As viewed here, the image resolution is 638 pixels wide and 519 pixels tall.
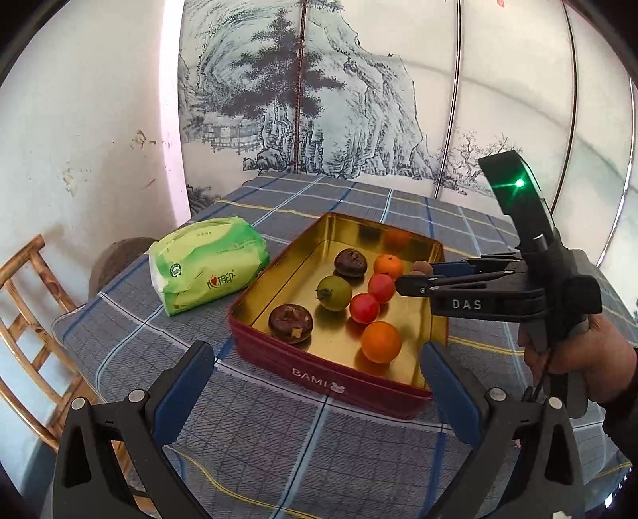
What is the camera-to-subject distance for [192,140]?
30.19 inches

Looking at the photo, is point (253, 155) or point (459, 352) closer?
point (459, 352)

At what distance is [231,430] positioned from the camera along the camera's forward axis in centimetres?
14.8

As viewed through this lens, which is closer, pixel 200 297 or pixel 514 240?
pixel 200 297

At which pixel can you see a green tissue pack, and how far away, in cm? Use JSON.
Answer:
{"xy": [207, 267], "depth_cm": 23.5}

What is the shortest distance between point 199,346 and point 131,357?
0.548ft

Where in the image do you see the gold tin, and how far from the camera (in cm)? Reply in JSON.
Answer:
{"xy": [330, 377], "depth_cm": 16.4}

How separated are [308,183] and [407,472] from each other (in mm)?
637

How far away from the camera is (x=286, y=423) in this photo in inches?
6.34

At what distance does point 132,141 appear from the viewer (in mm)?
616

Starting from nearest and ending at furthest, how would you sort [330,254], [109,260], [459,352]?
[459,352] < [330,254] < [109,260]

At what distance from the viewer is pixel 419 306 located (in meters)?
0.275

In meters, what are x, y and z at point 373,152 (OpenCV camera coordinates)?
(0.182, -0.383, 0.712)

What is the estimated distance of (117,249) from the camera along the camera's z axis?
641 millimetres

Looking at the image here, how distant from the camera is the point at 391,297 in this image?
26.5 cm

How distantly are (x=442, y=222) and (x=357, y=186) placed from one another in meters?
0.257

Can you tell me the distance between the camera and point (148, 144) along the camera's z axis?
0.698 meters

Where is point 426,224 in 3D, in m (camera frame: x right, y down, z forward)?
(0.228, -0.097, 0.474)

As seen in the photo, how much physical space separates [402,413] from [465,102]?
848 millimetres
